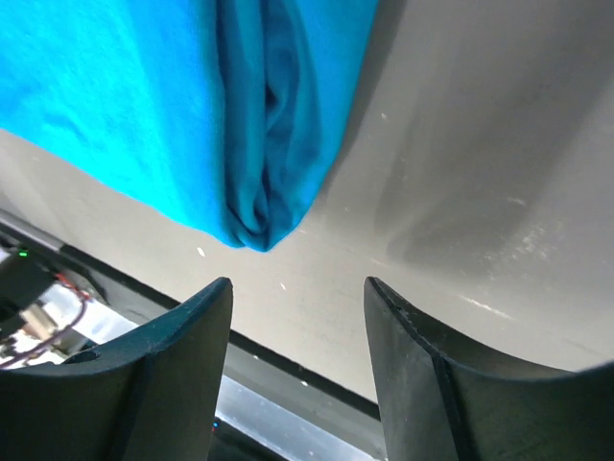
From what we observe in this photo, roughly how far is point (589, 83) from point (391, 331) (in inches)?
2.93

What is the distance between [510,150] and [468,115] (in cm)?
1.5

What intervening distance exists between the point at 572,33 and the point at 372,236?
0.092 m

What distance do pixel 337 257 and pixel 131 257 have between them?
0.227 m

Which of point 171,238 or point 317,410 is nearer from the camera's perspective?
point 171,238

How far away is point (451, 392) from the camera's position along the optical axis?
6.3 cm

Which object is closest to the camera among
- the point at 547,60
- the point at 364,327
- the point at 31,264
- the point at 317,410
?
the point at 547,60

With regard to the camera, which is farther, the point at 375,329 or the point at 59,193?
the point at 59,193

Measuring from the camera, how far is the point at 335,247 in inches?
6.71

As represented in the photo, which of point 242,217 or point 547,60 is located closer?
point 547,60

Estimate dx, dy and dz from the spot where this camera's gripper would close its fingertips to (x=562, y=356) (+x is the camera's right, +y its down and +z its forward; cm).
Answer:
(10.7, 2.9, 0.1)

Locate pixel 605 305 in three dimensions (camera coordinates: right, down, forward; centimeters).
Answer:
(9.8, 2.4, 12.1)

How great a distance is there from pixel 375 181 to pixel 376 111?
27mm

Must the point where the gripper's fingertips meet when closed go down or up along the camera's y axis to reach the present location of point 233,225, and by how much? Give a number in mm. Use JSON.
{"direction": "up", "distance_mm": 23}

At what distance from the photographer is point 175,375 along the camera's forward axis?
81 mm

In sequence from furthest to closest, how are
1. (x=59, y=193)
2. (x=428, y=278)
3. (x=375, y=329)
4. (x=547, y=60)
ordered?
(x=59, y=193)
(x=428, y=278)
(x=375, y=329)
(x=547, y=60)

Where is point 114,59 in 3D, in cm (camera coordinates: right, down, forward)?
(-5.4, -4.9, 10.4)

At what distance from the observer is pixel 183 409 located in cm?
8.7

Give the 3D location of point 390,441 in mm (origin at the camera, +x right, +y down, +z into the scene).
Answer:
(24, 59, 105)

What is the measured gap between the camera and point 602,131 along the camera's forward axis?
8.6cm

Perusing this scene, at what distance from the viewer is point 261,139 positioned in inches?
4.40

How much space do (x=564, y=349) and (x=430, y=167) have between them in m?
0.096

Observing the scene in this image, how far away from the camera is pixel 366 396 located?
0.300 meters

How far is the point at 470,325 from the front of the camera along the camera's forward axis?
0.536 ft

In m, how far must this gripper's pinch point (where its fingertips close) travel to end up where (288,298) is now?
0.087

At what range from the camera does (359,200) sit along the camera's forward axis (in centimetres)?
14.1

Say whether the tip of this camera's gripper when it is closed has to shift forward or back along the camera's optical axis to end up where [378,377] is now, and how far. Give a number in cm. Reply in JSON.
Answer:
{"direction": "back", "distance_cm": 2.6}
